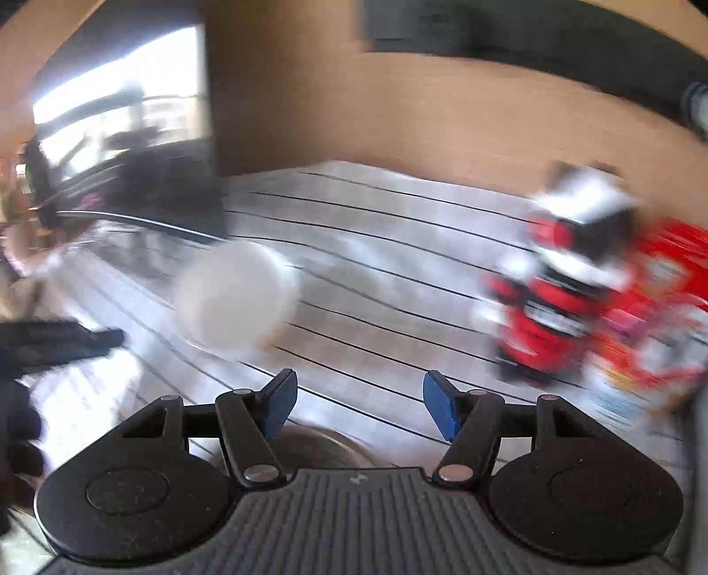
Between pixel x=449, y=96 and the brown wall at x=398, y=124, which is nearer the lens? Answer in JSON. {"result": "pixel x=449, y=96"}
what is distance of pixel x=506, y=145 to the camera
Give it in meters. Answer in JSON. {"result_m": 0.285}
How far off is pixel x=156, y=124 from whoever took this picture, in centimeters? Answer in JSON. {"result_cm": 32.7}
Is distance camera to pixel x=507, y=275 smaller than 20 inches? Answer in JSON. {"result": true}
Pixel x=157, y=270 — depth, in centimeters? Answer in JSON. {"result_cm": 49.7}
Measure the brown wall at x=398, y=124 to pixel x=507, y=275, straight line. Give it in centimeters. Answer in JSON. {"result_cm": 19.9}
